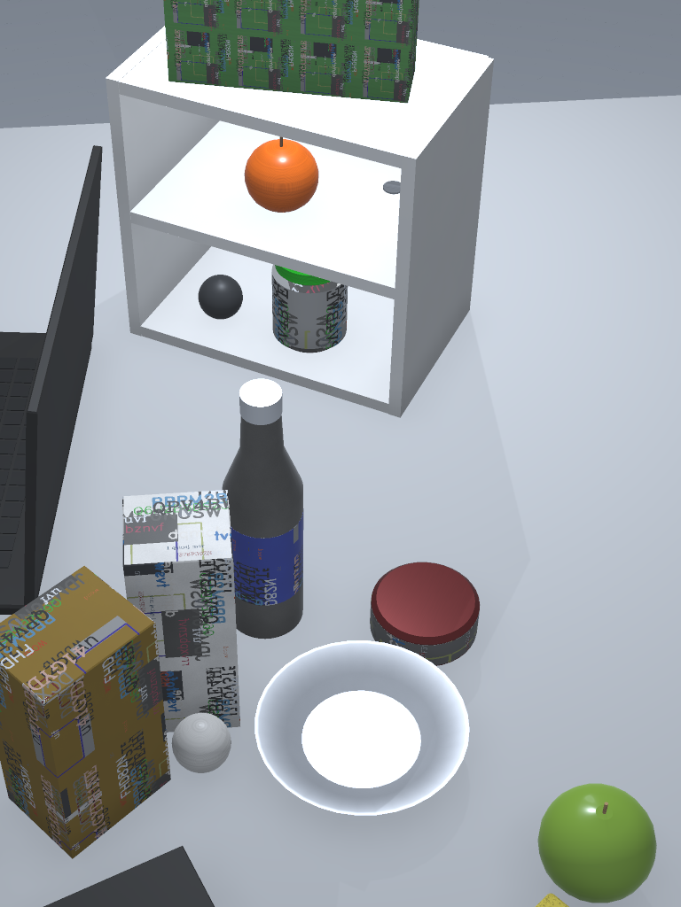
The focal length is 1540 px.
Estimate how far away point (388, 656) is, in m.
1.173
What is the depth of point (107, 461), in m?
1.351
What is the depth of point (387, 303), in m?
1.503
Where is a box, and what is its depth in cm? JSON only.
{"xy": [81, 709], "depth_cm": 97.5}
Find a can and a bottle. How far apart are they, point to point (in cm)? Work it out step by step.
Can: at (426, 611), depth ≈ 118.5 cm
Bottle: at (265, 518), depth ≈ 111.4 cm
Offset in the image plane ≈ 14.2 cm
Depth offset = 118.5 − 111.4 = 7.1 cm
Total distance = √(offset in the image plane² + depth offset²) = √(14.2² + 7.1²) = 15.9 cm
